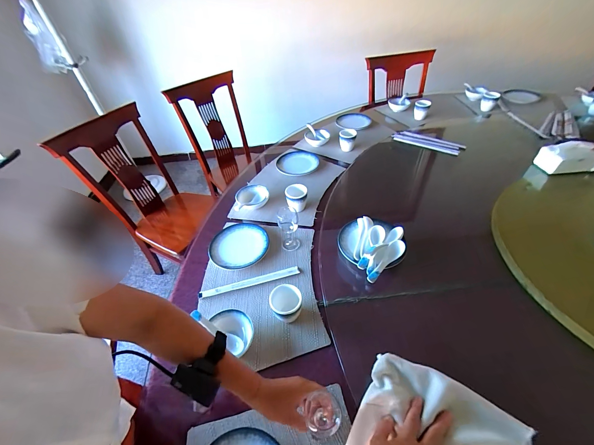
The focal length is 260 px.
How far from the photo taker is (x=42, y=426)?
0.689 ft

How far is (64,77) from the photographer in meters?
1.752

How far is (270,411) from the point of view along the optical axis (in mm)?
419

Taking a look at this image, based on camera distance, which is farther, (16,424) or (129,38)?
(129,38)

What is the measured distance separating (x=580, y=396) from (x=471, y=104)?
4.759 ft

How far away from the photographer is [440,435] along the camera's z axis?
415mm

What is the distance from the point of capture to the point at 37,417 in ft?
0.681

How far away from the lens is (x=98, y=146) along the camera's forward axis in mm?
1239

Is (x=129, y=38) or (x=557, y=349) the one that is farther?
(x=129, y=38)

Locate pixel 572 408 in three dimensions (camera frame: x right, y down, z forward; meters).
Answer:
(0.638, 0.432, 0.603)

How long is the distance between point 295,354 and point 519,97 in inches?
71.33

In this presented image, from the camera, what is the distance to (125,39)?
5.764 feet

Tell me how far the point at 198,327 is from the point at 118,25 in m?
2.153

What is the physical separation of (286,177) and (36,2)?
6.168 feet

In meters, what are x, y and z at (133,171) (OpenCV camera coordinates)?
(-0.883, -0.277, 1.407)

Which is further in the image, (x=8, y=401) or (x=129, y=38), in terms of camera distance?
(x=129, y=38)

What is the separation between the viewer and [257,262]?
2.442ft

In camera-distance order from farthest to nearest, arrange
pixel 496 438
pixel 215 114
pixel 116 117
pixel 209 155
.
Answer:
pixel 209 155 → pixel 215 114 → pixel 116 117 → pixel 496 438

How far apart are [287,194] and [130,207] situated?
191.7cm

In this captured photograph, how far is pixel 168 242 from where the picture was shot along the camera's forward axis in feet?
4.194

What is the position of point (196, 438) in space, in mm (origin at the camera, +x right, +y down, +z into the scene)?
(-182, 390, 469)

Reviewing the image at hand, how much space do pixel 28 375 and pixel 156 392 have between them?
654 millimetres

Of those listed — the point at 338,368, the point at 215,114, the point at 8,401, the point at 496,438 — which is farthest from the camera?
the point at 215,114
